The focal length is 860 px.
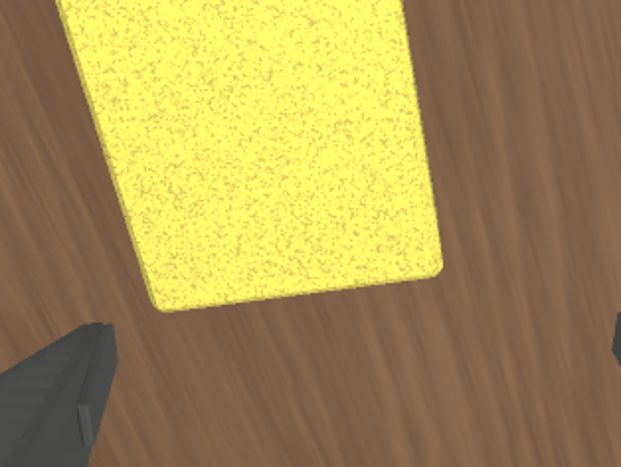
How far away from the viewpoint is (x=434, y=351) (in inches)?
9.28

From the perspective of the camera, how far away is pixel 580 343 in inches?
9.09

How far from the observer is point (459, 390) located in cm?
24.1

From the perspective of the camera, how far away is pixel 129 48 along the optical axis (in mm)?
168

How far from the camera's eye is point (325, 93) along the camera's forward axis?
0.170 m

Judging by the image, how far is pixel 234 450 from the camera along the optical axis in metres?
0.257

